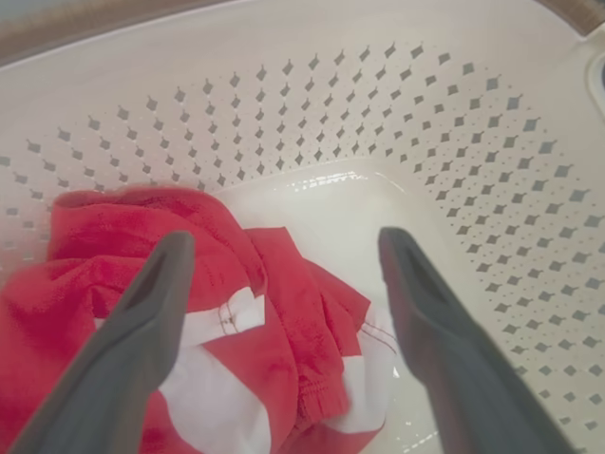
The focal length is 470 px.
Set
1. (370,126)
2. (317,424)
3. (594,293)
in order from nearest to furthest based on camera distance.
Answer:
1. (594,293)
2. (317,424)
3. (370,126)

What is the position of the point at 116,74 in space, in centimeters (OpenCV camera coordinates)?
(-7.9, -6.5, 19.5)

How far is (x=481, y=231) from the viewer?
0.25 meters

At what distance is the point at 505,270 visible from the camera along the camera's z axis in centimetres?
24.2

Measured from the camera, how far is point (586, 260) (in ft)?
0.65

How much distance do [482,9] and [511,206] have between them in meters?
0.09

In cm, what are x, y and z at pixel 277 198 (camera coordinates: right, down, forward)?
(-1.4, -1.8, 28.7)

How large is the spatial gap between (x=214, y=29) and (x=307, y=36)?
0.04 metres

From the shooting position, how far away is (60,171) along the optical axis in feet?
0.72

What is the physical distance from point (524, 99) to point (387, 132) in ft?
0.28

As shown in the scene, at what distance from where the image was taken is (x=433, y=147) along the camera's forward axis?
255 mm

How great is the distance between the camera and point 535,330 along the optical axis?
229mm

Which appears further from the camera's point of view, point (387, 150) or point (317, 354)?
point (387, 150)

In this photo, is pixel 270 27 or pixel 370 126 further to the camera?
pixel 370 126

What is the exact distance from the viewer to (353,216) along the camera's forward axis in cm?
29.3

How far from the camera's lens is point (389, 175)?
29.5cm

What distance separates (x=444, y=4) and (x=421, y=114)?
0.06 meters

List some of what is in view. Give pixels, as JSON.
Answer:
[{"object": "basket", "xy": [350, 85]}, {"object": "red clothing", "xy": [103, 246]}]
